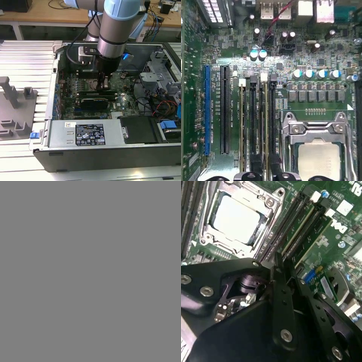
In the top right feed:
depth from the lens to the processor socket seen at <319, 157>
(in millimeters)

The depth of the processor socket seen at <319, 157> is 195 mm.

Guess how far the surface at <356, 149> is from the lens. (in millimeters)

The surface at <356, 149> has a depth from the camera of 207 mm.

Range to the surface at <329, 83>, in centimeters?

In camera coordinates, the surface at <329, 83> has a depth of 20.8 cm.

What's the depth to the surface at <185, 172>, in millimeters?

Looking through the camera, the surface at <185, 172> is about 124 mm away.

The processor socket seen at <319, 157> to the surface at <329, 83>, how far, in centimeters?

Between the processor socket seen at <319, 157> and the surface at <329, 83>, the distance is 7.8 cm.

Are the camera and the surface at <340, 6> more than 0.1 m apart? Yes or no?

Yes.

